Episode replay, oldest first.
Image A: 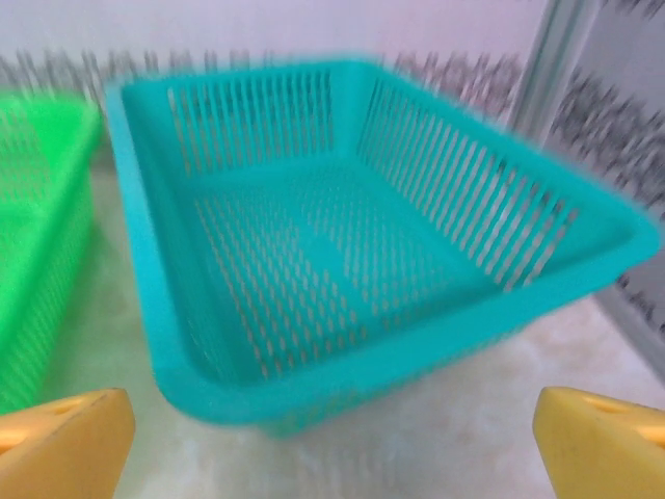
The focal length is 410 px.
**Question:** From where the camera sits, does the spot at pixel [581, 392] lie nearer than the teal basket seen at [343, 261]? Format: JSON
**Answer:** {"result": true}

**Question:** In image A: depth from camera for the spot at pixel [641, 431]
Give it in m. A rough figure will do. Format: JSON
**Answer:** {"result_m": 0.07}

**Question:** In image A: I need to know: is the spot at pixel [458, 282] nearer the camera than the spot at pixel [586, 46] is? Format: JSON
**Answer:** {"result": true}

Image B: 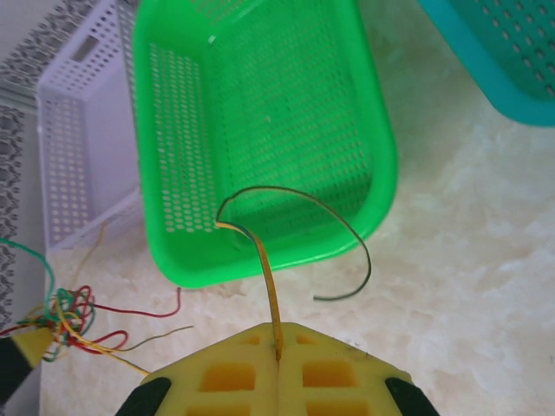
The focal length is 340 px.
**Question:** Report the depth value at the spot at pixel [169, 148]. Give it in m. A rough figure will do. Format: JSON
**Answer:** {"result_m": 0.40}

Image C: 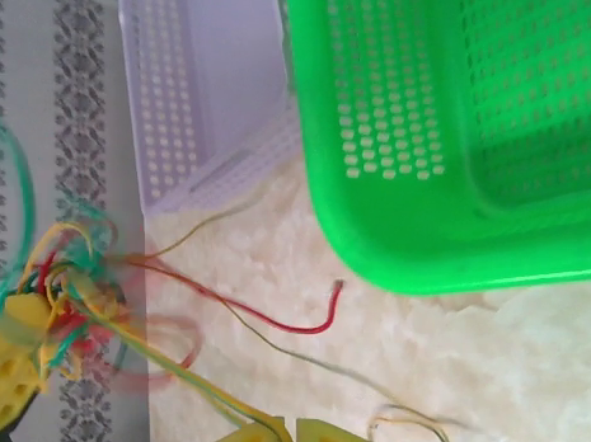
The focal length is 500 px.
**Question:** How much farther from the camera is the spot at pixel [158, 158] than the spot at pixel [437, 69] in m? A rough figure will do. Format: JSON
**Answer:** {"result_m": 0.22}

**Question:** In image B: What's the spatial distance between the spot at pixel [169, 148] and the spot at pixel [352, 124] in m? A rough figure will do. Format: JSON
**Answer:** {"result_m": 0.21}

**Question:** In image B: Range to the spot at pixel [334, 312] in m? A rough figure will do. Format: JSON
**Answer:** {"result_m": 0.34}

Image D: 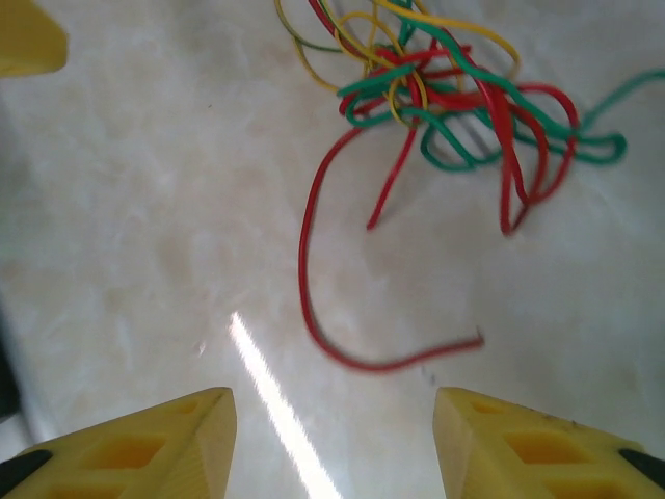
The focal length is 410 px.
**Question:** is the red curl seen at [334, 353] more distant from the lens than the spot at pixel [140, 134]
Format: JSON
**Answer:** {"result": false}

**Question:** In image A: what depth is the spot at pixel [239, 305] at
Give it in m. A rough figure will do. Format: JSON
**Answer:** {"result_m": 0.30}

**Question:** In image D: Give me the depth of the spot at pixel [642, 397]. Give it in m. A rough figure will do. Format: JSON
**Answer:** {"result_m": 0.15}

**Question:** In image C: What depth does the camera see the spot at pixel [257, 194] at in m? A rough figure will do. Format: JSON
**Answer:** {"result_m": 0.49}

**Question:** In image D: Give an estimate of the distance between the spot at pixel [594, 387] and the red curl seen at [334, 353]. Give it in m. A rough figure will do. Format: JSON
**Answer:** {"result_m": 0.10}

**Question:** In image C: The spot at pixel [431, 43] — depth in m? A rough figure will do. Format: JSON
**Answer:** {"result_m": 0.31}

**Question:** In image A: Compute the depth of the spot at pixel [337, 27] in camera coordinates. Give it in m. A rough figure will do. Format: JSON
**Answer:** {"result_m": 0.42}

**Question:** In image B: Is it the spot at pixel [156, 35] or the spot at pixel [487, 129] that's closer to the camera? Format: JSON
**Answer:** {"result": "spot at pixel [487, 129]"}

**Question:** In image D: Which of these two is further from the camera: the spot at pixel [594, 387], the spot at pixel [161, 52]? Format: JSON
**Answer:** {"result": "spot at pixel [161, 52]"}

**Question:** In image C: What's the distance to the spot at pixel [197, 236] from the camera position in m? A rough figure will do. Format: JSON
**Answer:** {"result_m": 0.58}

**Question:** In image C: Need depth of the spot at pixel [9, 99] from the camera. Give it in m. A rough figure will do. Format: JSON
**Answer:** {"result_m": 0.68}

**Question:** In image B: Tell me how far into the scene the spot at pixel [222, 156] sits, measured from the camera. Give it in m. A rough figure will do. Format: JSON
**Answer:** {"result_m": 0.44}

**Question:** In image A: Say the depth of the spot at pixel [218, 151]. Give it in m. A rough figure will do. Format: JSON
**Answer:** {"result_m": 0.41}

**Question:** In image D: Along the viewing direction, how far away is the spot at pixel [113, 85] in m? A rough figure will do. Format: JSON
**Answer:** {"result_m": 0.22}

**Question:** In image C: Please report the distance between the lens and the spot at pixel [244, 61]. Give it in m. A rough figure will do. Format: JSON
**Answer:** {"result_m": 0.51}

